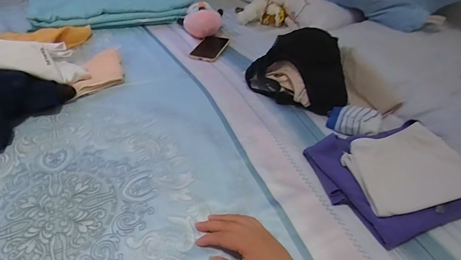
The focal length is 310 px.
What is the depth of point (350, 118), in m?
0.62
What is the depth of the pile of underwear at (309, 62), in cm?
71.5
